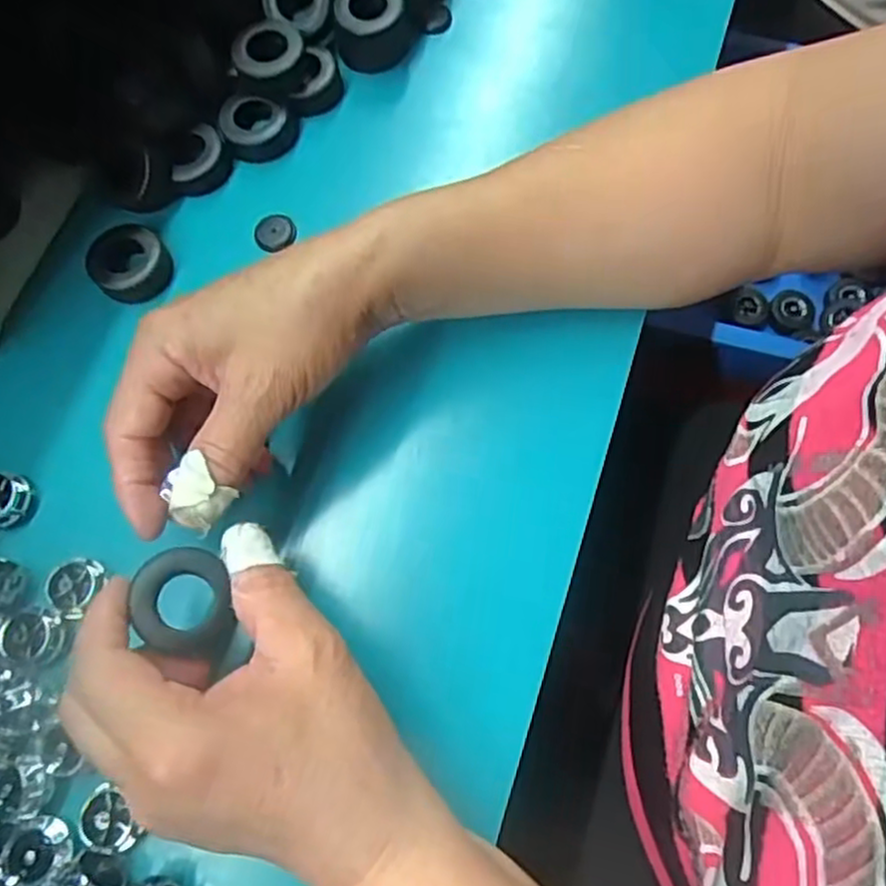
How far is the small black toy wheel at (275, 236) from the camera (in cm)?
36.9
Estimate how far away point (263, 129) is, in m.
0.37
